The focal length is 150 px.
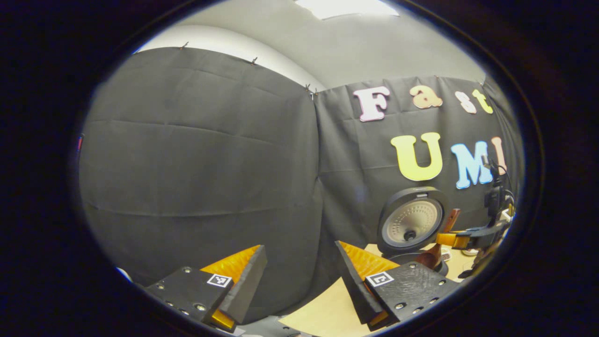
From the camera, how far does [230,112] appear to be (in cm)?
68.3

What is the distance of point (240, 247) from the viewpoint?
23.01 inches

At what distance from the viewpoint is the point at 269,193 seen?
783 millimetres

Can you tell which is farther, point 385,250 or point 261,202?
point 261,202

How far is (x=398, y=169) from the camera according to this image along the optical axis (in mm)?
786

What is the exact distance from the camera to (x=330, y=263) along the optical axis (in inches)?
34.99

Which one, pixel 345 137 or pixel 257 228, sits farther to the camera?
pixel 345 137

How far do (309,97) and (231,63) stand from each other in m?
0.807

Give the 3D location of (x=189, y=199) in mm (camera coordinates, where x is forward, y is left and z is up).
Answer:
(481, 452, -144)

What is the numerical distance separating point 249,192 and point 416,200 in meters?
0.687

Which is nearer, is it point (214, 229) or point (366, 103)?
point (214, 229)

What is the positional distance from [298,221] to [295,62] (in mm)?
3266

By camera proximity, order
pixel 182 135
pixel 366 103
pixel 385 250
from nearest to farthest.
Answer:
pixel 385 250
pixel 182 135
pixel 366 103

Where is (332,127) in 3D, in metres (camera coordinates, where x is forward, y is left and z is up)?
(1.122, -0.263, 0.370)

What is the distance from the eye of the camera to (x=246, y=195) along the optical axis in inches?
26.83

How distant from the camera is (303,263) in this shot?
81.0cm

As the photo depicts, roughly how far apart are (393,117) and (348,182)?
2.076ft

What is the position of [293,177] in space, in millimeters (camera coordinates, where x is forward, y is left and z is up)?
(925, 38, -63)

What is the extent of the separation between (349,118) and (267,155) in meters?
0.709

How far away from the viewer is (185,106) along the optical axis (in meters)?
0.495

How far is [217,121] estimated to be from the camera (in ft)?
2.053

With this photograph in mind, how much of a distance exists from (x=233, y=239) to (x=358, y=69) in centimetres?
344.1

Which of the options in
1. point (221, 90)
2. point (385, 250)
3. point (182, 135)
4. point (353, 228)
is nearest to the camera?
point (385, 250)
